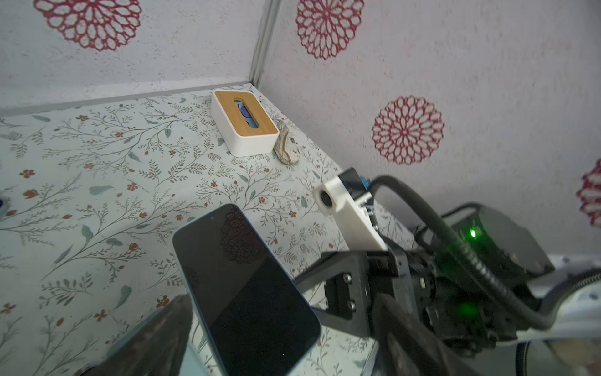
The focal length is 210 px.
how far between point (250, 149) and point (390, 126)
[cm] 39.5
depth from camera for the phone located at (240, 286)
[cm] 17.6
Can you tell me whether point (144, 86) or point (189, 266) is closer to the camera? point (189, 266)
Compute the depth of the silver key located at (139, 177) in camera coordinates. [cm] silver key not visible
